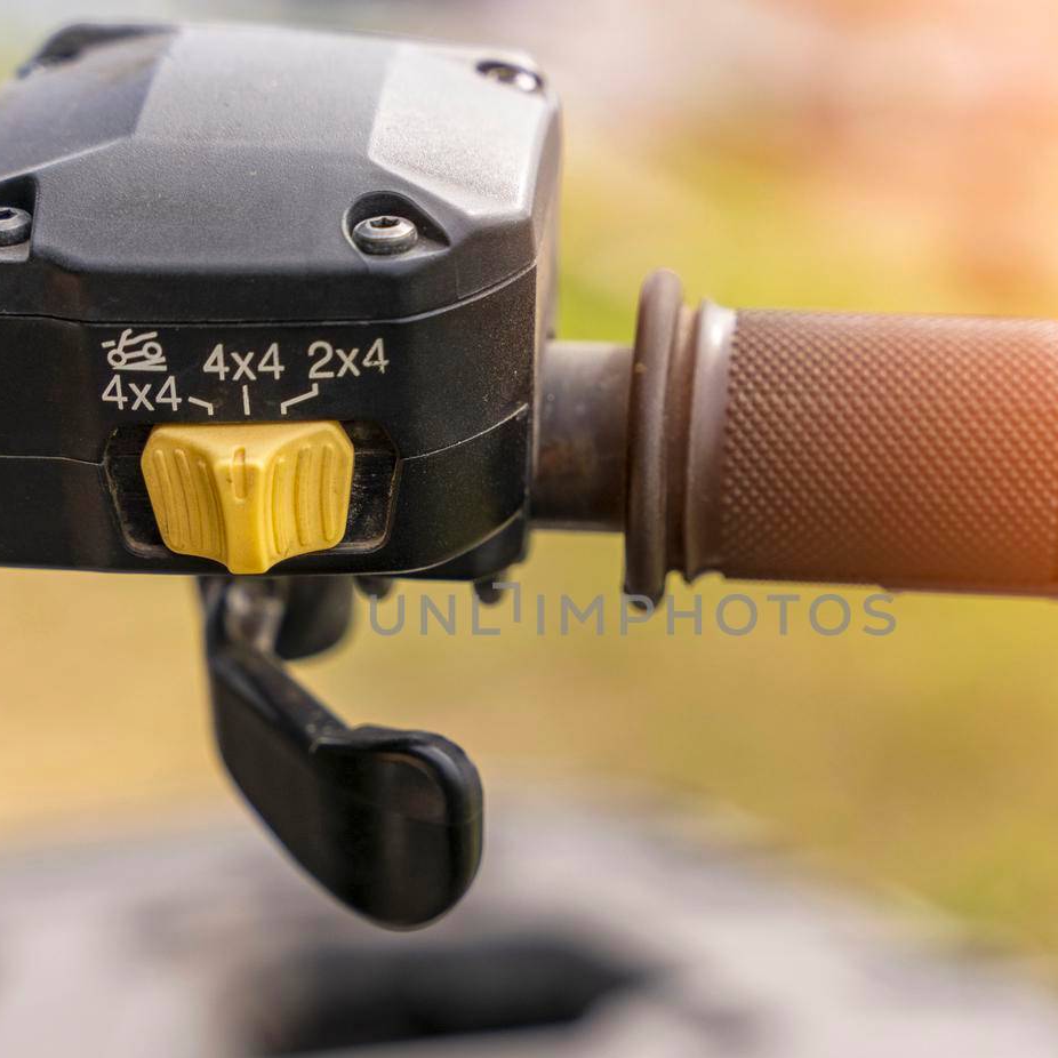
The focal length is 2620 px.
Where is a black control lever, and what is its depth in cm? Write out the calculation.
Position in the image: (335, 767)
Opposite edges: (207, 579), (445, 908)
Span in pixels = sqrt((445 - 207)^2 + (908 - 579)^2) = 406 px
True span ≈ 5.2 cm
Depth = focal length * true span / span in pixels = 2620 * 5.2 / 406 = 33.6 cm
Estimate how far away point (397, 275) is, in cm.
29.7
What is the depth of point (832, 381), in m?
0.330
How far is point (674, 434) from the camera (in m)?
0.327
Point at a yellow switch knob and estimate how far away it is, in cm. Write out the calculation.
Position in the image: (249, 490)
Opposite edges: (146, 488), (347, 490)
Span in pixels = sqrt((347 - 146)^2 + (490 - 488)^2) = 201 px
True span ≈ 2.3 cm
Depth = focal length * true span / span in pixels = 2620 * 2.3 / 201 = 30.0 cm
